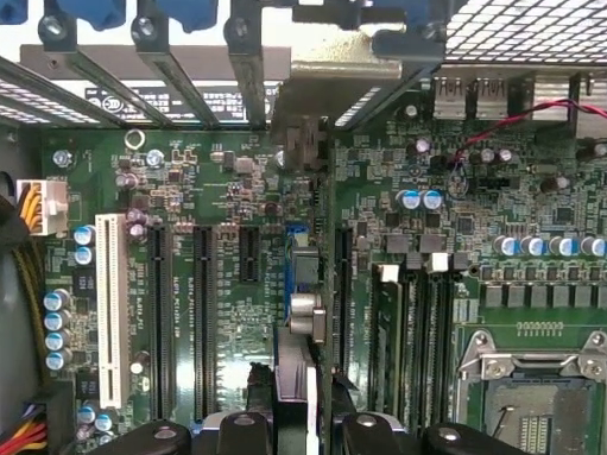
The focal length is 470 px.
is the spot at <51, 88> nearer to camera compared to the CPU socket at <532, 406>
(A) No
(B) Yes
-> (B) Yes
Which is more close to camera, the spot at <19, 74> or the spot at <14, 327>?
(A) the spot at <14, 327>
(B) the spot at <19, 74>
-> (B) the spot at <19, 74>
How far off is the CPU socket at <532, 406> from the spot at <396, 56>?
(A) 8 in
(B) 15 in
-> (A) 8 in
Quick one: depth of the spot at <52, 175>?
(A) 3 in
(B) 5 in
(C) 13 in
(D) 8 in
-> (D) 8 in
